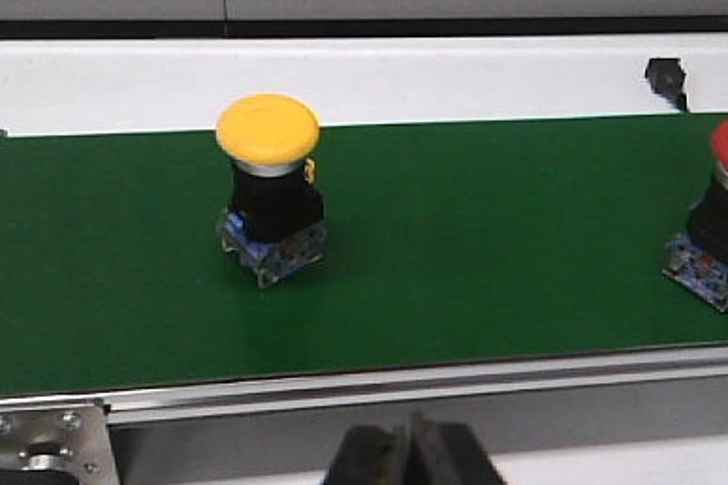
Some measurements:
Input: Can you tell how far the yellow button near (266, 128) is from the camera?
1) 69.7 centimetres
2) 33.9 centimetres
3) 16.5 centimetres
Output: 2
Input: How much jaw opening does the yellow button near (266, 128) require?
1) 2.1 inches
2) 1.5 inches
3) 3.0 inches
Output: 2
